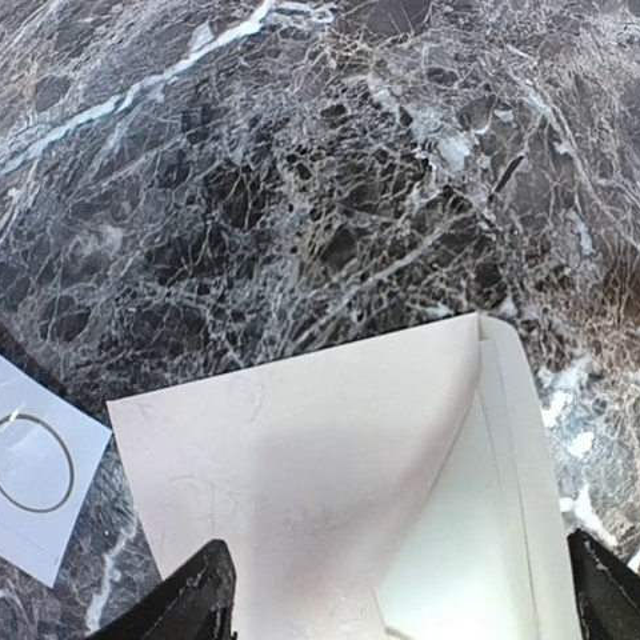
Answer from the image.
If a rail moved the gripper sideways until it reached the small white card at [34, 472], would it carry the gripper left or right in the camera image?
left
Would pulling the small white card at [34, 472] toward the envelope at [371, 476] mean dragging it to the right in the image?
yes
